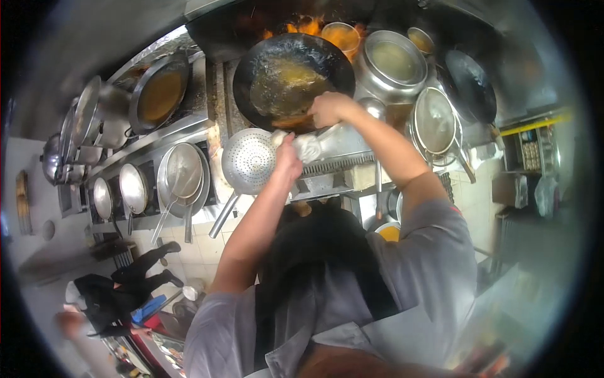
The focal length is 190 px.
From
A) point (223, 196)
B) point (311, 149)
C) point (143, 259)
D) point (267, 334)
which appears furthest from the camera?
point (143, 259)

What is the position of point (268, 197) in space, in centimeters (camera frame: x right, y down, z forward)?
(-6.0, 3.9, 44.4)

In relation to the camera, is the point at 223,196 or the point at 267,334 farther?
the point at 223,196

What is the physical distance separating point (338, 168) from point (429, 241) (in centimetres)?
61.7

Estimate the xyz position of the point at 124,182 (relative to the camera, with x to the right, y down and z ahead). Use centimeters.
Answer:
(-92.8, 1.0, 74.9)

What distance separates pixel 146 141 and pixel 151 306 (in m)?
1.290

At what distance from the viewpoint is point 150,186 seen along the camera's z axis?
835mm

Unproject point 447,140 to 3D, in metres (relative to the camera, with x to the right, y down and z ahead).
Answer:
(0.589, -0.154, 0.558)

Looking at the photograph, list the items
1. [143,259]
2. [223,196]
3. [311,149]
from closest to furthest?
1. [311,149]
2. [223,196]
3. [143,259]

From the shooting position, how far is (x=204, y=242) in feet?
4.862

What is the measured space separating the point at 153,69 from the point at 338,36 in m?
0.853

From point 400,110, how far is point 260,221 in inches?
30.28

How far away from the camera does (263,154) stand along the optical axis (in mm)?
763

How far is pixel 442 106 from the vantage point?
0.529m

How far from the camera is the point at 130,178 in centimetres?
75.0

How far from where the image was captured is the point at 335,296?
0.202 meters

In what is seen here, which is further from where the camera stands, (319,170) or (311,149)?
(319,170)

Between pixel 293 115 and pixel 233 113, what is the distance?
12.73 inches

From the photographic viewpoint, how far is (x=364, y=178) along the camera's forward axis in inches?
28.23

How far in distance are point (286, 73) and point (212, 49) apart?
414mm

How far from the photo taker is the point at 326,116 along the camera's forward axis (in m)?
0.428

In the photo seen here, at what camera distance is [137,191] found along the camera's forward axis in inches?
30.72
